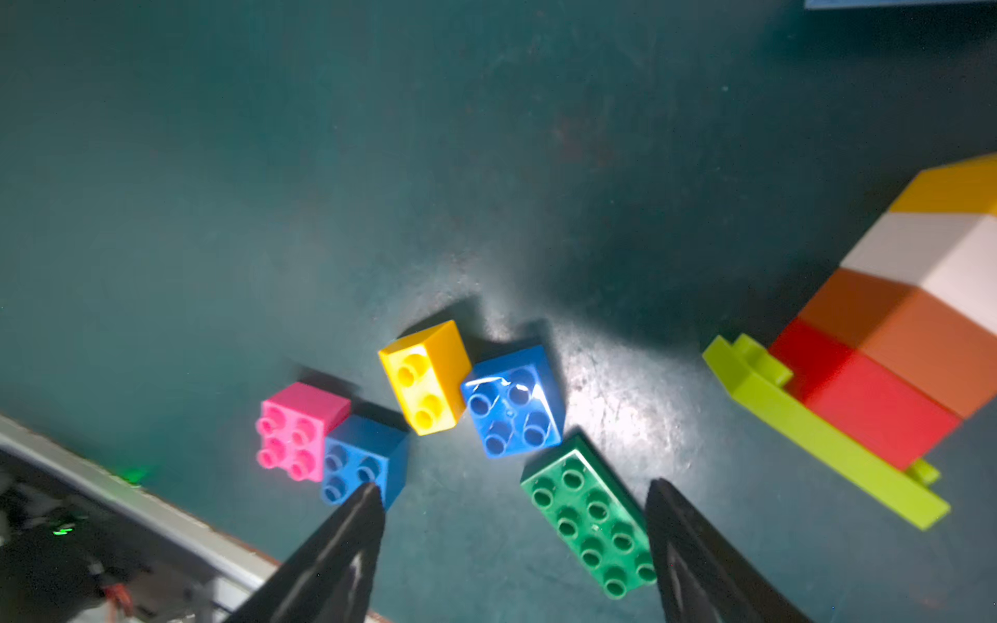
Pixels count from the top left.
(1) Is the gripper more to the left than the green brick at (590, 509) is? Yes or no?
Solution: Yes.
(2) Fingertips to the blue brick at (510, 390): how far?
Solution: About 4.1 cm.
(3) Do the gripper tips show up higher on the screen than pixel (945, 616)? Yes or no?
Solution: Yes.
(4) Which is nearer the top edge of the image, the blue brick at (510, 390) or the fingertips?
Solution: The blue brick at (510, 390).
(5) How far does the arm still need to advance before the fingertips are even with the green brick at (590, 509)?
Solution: About 3.3 cm.
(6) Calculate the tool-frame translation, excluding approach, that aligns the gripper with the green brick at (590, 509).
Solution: 3.5 cm to the right; 4.7 cm down.
